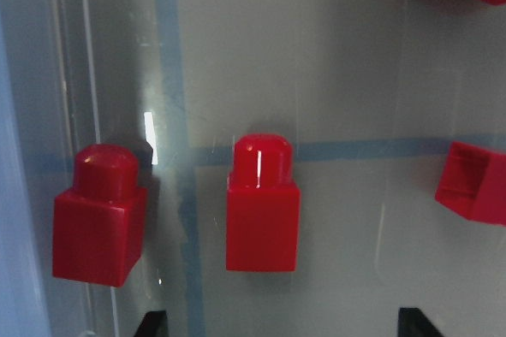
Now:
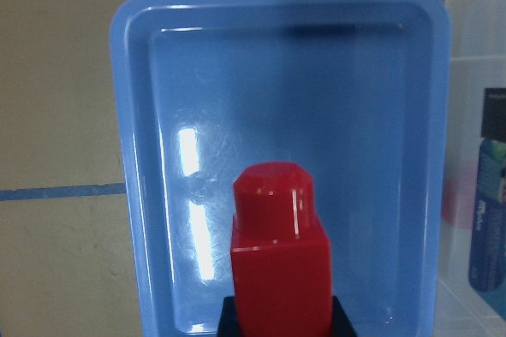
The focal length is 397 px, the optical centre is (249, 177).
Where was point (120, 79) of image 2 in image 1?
out of view
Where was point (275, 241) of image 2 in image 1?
moved
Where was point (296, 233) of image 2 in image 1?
moved
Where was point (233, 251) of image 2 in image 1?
moved
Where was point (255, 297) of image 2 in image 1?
moved
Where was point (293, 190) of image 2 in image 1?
moved
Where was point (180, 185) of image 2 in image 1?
out of view
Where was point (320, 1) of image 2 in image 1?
out of view
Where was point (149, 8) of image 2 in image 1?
out of view
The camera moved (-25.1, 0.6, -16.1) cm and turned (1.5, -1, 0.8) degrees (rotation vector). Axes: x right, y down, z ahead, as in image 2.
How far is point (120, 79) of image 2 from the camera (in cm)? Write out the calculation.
Same point in image 1: out of view, so can't triangulate
Depth ≈ 30.5 cm
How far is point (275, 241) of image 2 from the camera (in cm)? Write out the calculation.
Same point in image 1: it moved, so can't triangulate
Depth ≈ 12.0 cm
